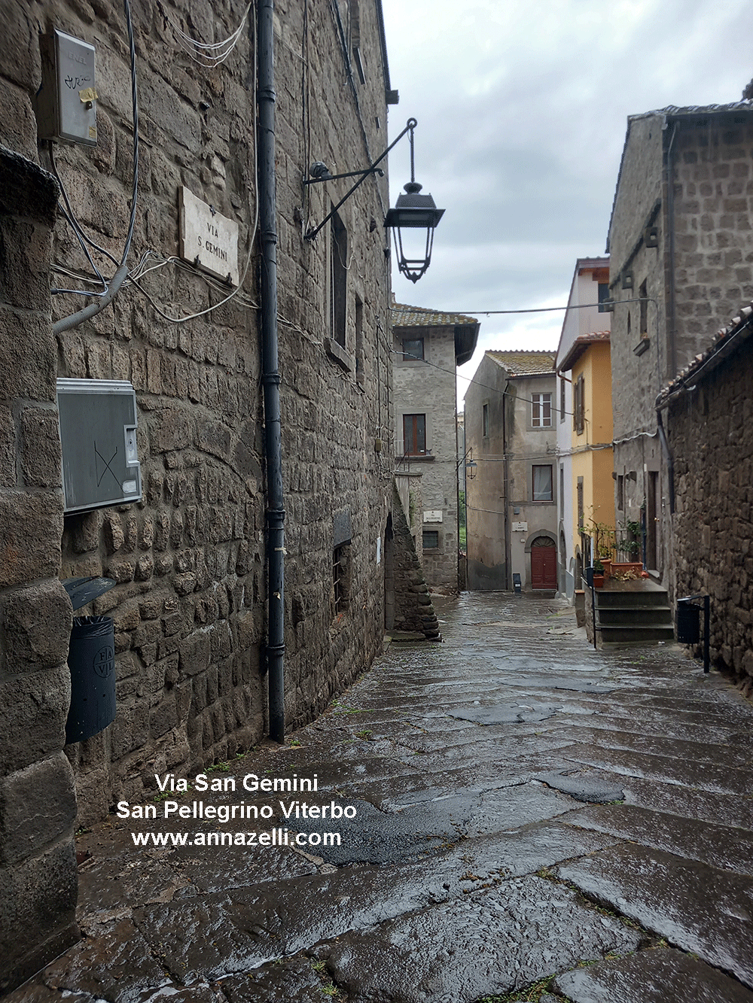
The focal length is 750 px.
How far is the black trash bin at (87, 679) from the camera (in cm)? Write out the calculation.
Edge pixels: (91, 616), (87, 739)
True size ≈ 38.9 cm
Apparent size = √((91 − 87)² + (739 − 616)²) = 123 px
Distance from the camera = focal length × true size / apparent size = 750 × 38.9 / 123 = 237.2 cm
